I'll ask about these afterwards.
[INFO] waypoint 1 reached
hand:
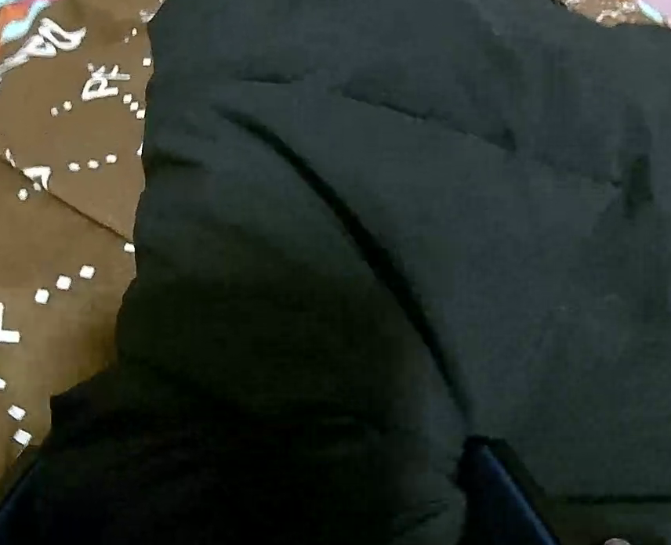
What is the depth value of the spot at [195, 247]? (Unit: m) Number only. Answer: 0.117
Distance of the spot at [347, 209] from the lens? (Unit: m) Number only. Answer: 0.119
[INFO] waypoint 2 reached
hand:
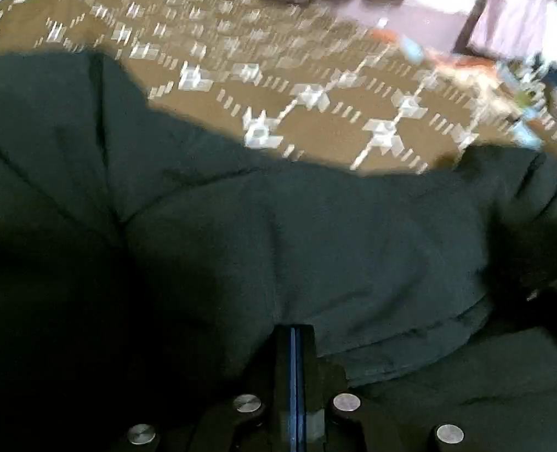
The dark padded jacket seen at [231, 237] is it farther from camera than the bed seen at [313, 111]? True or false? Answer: False
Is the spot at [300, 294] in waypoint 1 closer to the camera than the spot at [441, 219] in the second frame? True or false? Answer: True
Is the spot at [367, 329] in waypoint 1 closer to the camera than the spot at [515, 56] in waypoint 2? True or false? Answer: True
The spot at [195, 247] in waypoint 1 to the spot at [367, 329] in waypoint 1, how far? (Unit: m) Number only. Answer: 0.048
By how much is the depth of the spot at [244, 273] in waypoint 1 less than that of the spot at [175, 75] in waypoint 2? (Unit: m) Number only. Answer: 0.134
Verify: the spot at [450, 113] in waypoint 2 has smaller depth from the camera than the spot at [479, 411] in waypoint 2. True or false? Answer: False
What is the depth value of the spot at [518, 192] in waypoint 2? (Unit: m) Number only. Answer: 0.211
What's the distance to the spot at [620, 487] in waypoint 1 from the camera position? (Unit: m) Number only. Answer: 0.101
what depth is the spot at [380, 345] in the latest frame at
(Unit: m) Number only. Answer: 0.133
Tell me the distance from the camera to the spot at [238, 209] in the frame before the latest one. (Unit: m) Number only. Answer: 0.119
